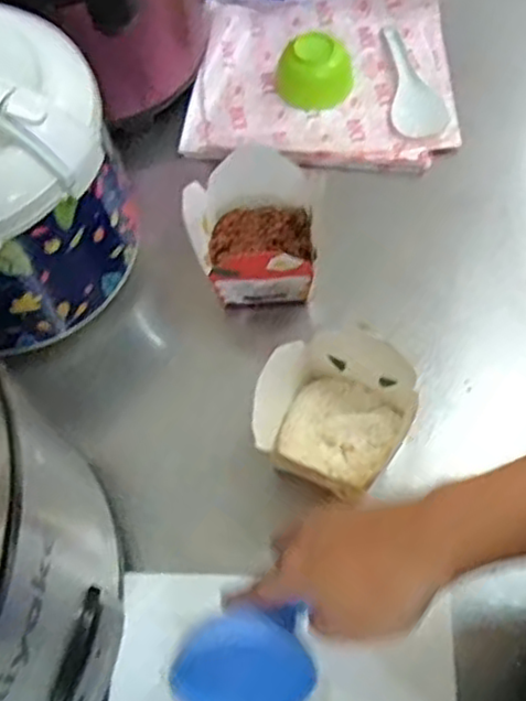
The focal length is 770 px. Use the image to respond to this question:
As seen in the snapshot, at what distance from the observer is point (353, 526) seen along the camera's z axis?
46.3 cm

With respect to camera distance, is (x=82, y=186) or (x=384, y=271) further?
(x=384, y=271)

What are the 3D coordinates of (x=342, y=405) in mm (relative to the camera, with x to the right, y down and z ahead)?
(71, 49, 690)

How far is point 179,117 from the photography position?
0.878 m

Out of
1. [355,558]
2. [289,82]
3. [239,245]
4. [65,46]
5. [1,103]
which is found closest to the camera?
[355,558]

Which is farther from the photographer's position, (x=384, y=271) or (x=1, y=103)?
(x=384, y=271)

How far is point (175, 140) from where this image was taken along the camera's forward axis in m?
0.866

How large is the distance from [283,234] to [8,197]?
26.0cm

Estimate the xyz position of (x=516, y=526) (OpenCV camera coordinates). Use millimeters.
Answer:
(138, 96, 416)

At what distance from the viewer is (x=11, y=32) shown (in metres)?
0.634

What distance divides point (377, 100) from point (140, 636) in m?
0.615

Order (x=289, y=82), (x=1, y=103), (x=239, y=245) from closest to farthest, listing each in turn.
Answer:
(x=1, y=103) < (x=239, y=245) < (x=289, y=82)

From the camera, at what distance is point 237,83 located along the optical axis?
90.6 cm

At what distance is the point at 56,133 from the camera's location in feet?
1.969

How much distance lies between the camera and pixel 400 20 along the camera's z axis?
916mm

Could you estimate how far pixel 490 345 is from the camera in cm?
74.5

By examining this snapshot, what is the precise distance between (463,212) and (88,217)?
1.297 ft

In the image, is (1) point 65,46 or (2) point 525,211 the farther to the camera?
(2) point 525,211

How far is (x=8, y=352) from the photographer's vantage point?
732 mm

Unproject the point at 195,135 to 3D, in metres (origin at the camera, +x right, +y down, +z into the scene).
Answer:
(-0.074, -0.240, 0.867)

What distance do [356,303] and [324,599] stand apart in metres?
0.383

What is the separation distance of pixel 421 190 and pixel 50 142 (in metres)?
0.410

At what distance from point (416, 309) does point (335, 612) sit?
400 millimetres
